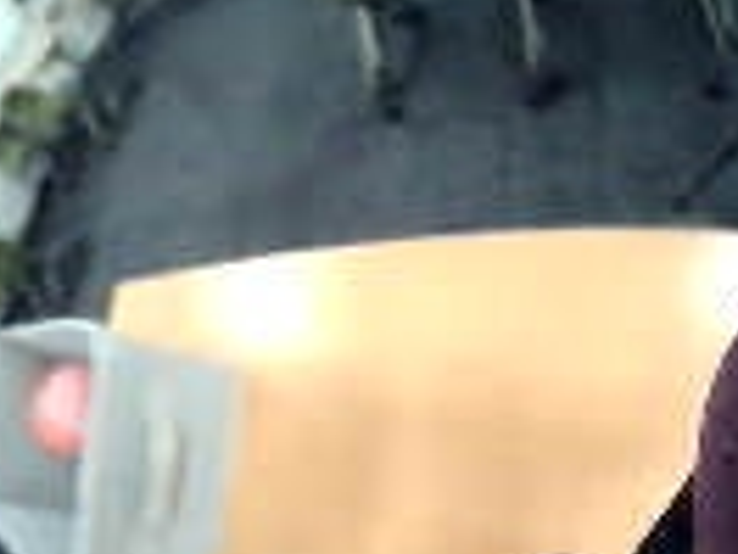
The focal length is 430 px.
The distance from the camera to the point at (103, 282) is 182.7 cm.
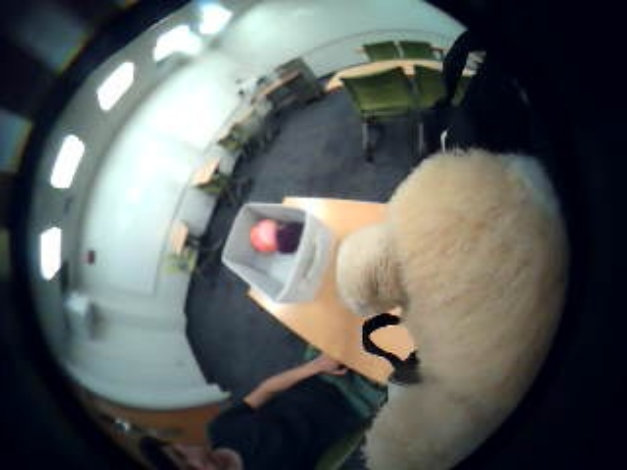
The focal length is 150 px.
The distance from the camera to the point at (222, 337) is 158.1 cm.
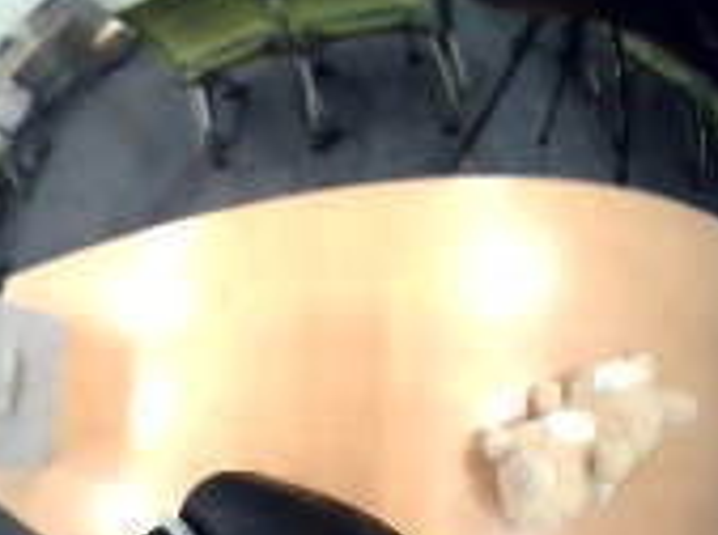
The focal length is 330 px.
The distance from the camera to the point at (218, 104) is 156.7 cm.
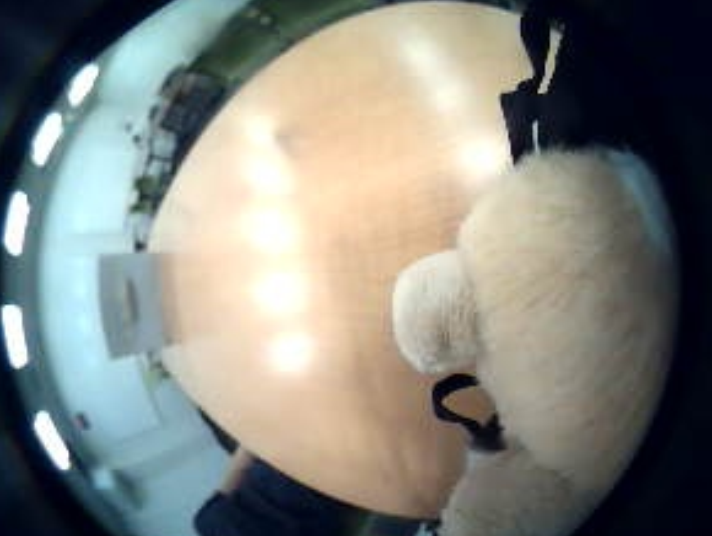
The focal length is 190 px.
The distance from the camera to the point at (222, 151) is 15.3 cm.
